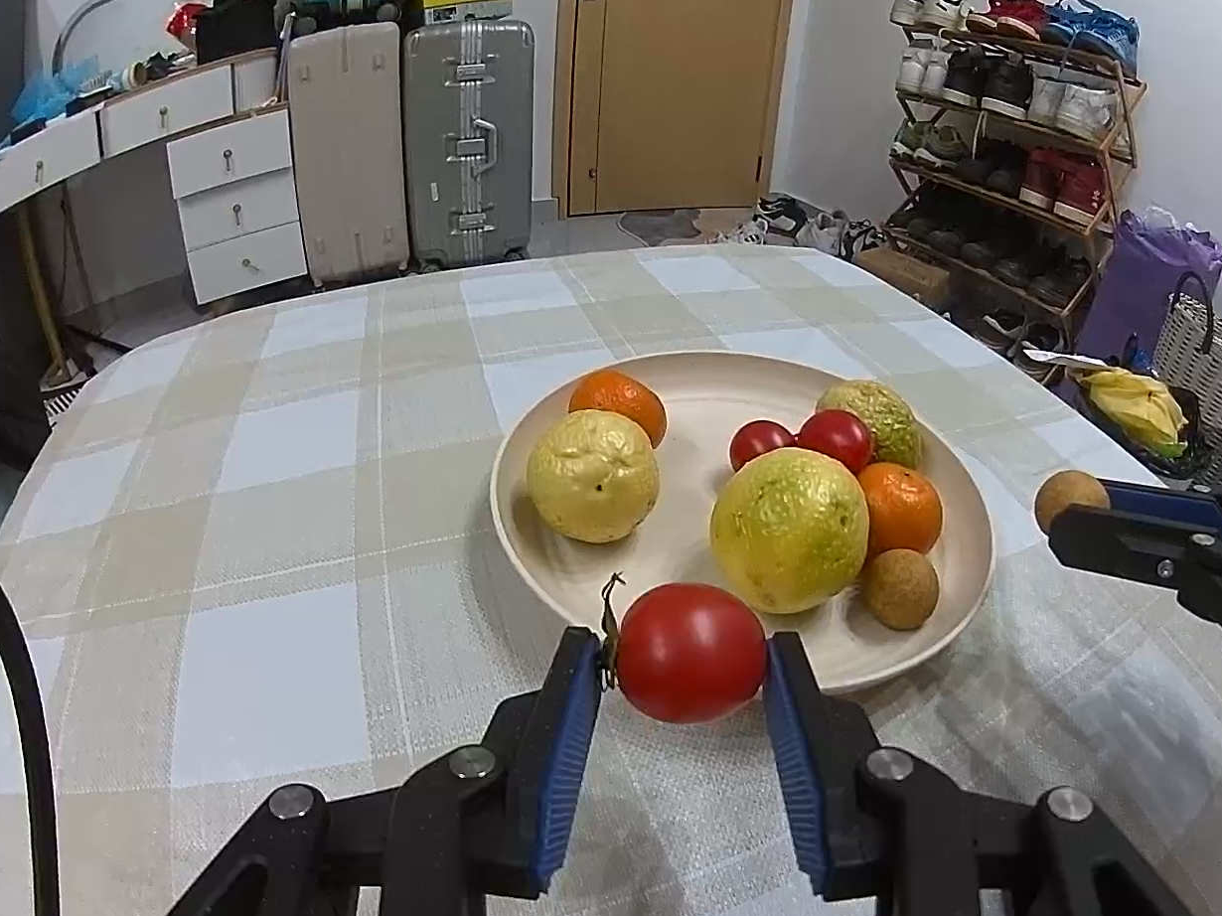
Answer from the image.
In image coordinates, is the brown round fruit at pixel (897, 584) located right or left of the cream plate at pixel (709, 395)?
right
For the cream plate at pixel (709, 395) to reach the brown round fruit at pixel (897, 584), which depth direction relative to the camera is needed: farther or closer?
closer
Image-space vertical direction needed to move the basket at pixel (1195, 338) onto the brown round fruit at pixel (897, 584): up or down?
down
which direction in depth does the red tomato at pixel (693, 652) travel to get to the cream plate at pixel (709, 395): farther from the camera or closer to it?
farther
